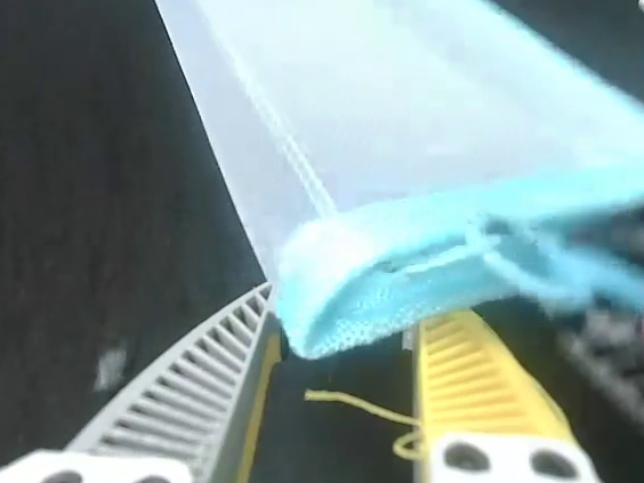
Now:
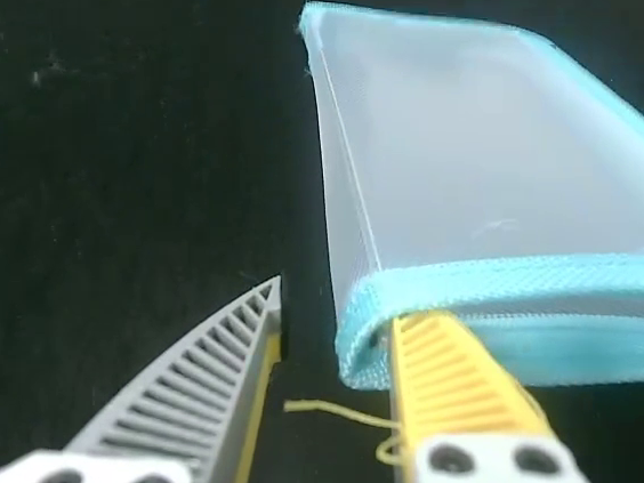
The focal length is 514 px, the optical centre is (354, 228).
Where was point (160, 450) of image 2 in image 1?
on the gripper
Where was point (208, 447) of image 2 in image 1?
on the gripper
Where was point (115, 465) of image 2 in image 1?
on the gripper
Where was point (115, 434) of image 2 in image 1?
on the gripper
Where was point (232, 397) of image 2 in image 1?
on the gripper
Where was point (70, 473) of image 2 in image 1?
on the gripper
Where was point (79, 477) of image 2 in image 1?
on the gripper
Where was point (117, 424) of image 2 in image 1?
on the gripper
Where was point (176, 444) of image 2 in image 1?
on the gripper
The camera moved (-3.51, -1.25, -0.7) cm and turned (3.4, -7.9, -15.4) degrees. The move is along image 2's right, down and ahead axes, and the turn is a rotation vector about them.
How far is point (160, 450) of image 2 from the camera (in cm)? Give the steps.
In image 1: it moves with the camera, so can't triangulate
Depth ~ 8.0 cm
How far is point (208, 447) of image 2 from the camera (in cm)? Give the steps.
In image 1: it moves with the camera, so can't triangulate
Depth ~ 8.3 cm
